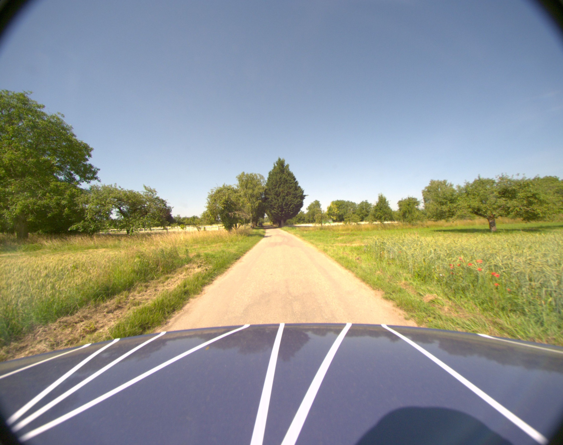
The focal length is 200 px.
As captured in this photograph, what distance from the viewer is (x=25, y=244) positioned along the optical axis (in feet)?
53.7

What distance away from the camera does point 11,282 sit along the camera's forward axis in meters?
4.52

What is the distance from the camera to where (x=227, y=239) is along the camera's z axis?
1799 centimetres

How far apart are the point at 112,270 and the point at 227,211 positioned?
16.3 meters

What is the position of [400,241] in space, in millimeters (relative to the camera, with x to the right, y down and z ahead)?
(4343, 609, 7305)

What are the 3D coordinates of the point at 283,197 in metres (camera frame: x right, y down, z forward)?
(0.26, -6.64, 48.65)

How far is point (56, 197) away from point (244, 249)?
18.9 m

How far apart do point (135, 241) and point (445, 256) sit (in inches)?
931

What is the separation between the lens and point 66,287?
427cm

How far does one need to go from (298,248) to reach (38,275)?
396 inches

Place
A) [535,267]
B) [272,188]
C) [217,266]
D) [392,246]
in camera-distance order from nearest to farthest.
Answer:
[535,267] → [392,246] → [217,266] → [272,188]

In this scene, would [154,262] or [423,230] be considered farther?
[423,230]

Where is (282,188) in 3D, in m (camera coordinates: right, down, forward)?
(-0.07, -8.93, 48.56)

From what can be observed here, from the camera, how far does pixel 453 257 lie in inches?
187

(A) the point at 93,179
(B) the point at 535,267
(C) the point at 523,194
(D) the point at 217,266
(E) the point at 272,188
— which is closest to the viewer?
(B) the point at 535,267

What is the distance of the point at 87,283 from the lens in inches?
155

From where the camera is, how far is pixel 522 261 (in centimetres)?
381

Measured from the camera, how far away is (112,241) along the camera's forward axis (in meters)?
17.7

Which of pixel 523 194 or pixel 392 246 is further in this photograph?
pixel 523 194

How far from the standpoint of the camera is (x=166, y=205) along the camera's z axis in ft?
70.8

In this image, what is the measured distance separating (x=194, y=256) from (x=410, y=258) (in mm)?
8980

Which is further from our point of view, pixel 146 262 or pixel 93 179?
pixel 93 179

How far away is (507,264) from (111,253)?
62.7ft
